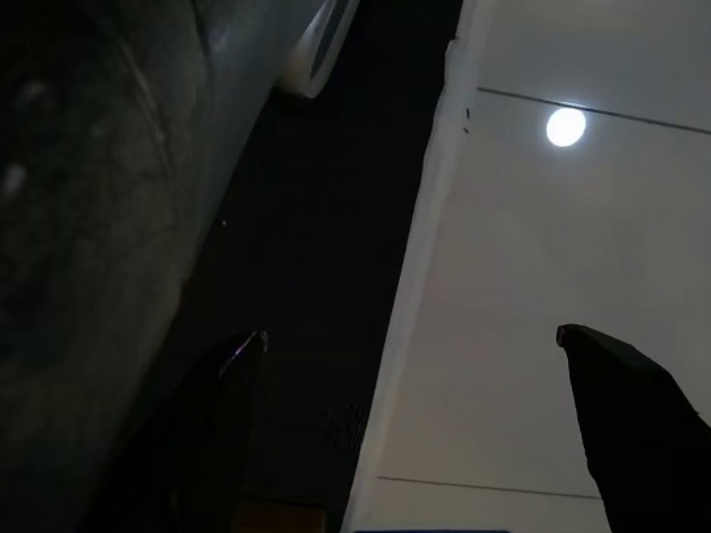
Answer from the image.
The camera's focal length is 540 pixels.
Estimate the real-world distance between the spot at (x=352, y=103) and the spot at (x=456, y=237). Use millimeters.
roughly 186 mm

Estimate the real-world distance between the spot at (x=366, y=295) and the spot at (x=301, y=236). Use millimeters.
roughly 107 mm

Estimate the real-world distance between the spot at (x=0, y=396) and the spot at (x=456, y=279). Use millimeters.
roughly 582 mm

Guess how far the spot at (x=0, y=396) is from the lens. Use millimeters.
roughly 63 mm

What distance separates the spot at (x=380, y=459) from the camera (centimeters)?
roughly 75.5 cm

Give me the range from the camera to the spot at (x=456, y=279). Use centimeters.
roughly 62.3 cm

